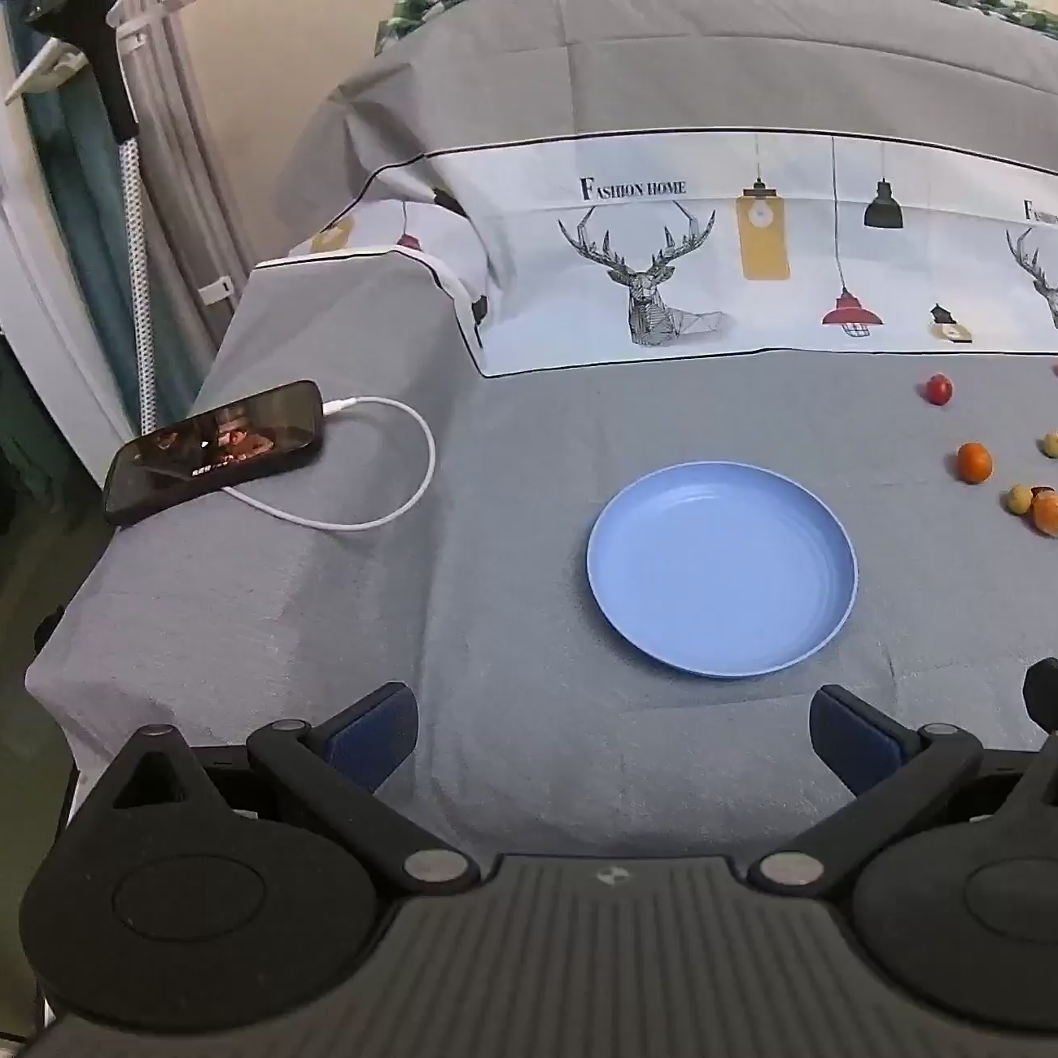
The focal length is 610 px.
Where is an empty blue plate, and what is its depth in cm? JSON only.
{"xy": [721, 570], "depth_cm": 44.4}
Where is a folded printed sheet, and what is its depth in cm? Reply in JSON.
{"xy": [798, 260], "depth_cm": 66.4}
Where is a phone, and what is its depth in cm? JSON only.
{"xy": [216, 452], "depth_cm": 31.1}
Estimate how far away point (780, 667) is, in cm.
37.6
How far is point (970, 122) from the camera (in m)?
0.543
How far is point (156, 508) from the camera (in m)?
0.290
